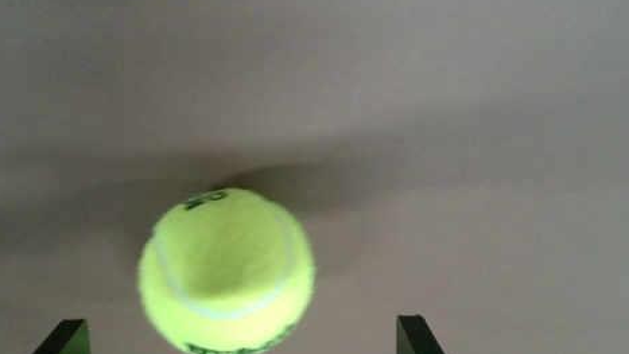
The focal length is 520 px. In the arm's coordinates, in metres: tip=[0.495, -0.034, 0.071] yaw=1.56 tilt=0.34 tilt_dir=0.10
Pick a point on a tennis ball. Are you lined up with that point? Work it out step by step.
Tennis ball: pixel (225, 271)
Going straight down, the gripper lands at: (244, 273)
Offset right in the image: about -0.007 m
Offset up in the image: about 0.000 m
Image right, in the arm's axes = (cos(yaw), sin(yaw)) = (cos(1.56), sin(1.56)) = (0.011, 1.000)
Image up, in the arm's axes = (-sin(yaw), cos(yaw)) = (-1.000, 0.011)
Move = offset right * image right + offset up * image up = -0.007 * (0.011, 1.000) + 0.000 * (-1.000, 0.011) = (0.000, -0.007) m
New position = tip + move = (0.495, -0.034) + (0.000, -0.007) = (0.495, -0.041) m
Distance to move = sqrt(0.000^2 + (-0.007)^2) = 0.007 m
Lined up (within 0.02 m)? 0.007 < 0.02, so yes
